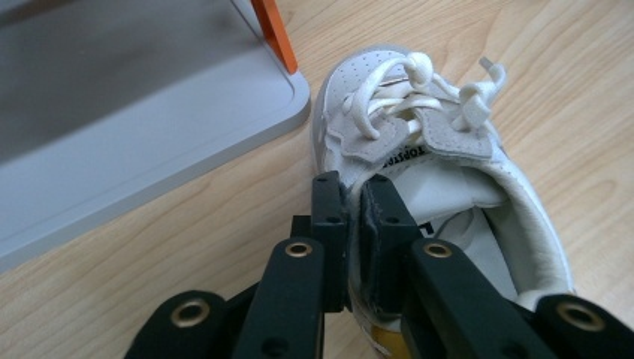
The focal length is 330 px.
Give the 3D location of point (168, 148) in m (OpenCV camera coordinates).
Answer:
(-0.087, -0.018, 0.188)

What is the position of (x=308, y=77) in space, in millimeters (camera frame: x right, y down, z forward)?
(-6, -69, 219)

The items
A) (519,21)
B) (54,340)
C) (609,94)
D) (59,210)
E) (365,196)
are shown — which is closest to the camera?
(365,196)

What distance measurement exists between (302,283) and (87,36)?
10.56 inches

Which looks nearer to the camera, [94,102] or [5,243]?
[5,243]

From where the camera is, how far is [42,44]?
0.233 m

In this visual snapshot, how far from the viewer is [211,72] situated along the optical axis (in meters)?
0.211

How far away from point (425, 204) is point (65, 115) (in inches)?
8.78

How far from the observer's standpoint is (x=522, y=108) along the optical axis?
0.201m

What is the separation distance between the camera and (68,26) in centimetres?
23.9

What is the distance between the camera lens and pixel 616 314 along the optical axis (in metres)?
0.149

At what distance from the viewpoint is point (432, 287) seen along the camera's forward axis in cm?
6.0

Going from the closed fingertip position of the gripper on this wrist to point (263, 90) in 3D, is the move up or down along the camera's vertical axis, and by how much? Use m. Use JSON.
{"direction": "up", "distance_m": 0.063}

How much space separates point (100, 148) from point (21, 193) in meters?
0.047

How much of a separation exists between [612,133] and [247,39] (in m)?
0.235

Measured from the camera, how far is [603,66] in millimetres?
212

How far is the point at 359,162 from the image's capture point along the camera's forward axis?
0.112 metres

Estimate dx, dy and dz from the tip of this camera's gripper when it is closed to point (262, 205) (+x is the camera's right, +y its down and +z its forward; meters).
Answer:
(-0.040, 0.007, 0.067)

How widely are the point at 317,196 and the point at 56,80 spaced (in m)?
0.228

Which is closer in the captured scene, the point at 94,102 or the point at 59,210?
the point at 59,210

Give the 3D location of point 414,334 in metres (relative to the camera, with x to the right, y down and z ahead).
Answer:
(0.021, 0.032, 0.068)

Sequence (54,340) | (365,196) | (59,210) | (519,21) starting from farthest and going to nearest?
(519,21) > (59,210) > (54,340) > (365,196)

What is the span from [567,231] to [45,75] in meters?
0.334

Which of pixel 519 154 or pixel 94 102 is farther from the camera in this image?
pixel 94 102

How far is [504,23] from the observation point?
0.233 m

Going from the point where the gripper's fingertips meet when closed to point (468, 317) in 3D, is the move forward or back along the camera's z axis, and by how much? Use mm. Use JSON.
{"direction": "back", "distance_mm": 61}

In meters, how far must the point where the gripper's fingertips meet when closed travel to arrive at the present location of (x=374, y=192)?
0.021
